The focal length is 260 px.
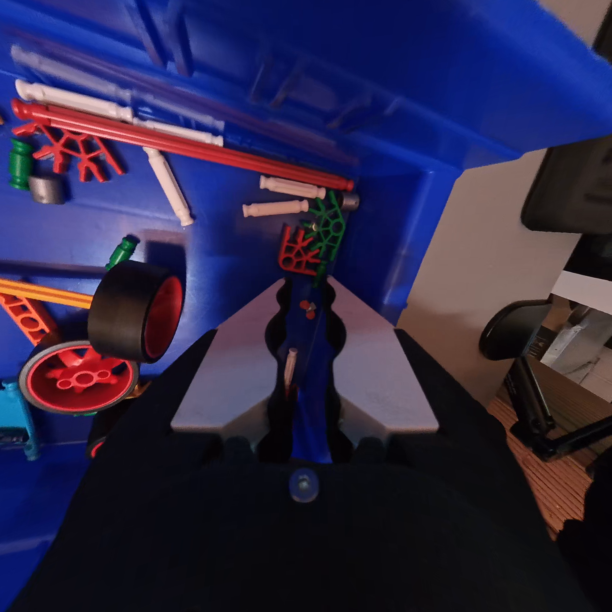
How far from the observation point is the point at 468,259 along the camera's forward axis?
191 mm

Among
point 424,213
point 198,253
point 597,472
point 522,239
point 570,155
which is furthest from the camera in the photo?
point 597,472

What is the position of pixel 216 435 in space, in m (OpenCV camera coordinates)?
(-0.022, 0.031, 0.062)

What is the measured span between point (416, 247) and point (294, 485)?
0.328 ft

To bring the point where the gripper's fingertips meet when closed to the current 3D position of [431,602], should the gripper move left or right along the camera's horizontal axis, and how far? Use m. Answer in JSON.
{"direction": "right", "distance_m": 0.018}

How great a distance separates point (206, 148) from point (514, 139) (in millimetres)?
106

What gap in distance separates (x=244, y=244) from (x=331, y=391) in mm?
94

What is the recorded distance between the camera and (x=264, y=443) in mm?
155

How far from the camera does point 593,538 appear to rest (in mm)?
230

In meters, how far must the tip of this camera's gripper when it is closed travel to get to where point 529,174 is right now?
0.169

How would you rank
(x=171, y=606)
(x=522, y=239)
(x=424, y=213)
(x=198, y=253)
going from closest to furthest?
1. (x=171, y=606)
2. (x=424, y=213)
3. (x=198, y=253)
4. (x=522, y=239)

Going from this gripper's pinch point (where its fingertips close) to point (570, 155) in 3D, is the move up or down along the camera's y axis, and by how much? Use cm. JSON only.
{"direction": "up", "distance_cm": 8.0}

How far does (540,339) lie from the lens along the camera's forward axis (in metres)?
1.551

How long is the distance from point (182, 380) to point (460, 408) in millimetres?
77

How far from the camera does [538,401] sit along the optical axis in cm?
27.1

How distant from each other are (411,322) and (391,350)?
12.8cm

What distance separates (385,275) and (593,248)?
64.4 cm

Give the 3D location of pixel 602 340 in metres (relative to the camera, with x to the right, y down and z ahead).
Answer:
(1.948, 0.229, 1.685)

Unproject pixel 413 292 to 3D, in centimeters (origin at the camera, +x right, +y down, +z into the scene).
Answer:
(8.0, -1.0, 18.9)

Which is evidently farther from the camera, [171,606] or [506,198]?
[506,198]

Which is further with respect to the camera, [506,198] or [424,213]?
[506,198]

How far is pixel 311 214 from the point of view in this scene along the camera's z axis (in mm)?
140

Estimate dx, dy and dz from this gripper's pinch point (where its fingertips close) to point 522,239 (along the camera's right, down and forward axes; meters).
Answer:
(0.167, -0.036, 0.046)

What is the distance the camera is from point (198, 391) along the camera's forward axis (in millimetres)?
72

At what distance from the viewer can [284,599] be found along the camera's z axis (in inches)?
1.46

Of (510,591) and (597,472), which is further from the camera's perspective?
(597,472)

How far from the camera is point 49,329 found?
12.1cm
